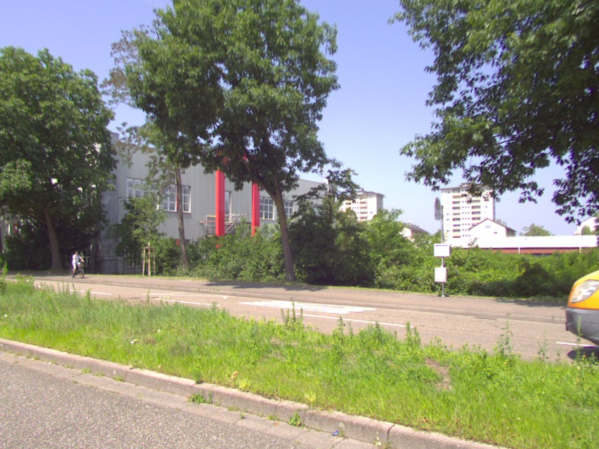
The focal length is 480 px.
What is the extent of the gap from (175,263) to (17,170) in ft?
43.2

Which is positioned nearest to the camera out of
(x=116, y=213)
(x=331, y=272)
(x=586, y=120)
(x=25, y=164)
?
(x=586, y=120)

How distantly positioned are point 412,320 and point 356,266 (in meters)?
14.7

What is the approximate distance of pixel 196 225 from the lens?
54557 mm

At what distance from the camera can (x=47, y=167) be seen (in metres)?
32.2

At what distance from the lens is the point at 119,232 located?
41.7m

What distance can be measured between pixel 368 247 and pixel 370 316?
47.5 feet

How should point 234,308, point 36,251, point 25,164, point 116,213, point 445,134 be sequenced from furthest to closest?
point 116,213 → point 36,251 → point 25,164 → point 445,134 → point 234,308

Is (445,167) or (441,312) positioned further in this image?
(445,167)

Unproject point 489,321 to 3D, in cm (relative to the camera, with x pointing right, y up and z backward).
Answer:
(464, -233, -1211)

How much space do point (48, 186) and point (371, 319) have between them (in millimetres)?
30860

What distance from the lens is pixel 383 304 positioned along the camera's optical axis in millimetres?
14861

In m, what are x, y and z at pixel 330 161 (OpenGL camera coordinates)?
(1.42, 2.83, -22.26)

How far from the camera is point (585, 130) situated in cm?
1443

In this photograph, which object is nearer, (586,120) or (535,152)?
(586,120)

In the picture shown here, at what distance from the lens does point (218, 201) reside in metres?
52.9

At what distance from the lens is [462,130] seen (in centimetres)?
1490

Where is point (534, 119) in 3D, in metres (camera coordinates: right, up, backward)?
(6.95, 3.03, -14.92)

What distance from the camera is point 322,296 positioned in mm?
16905

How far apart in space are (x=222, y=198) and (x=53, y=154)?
2055 cm

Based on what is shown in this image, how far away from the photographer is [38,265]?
3981cm

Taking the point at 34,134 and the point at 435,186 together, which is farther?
the point at 34,134

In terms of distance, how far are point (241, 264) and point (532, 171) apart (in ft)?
70.3
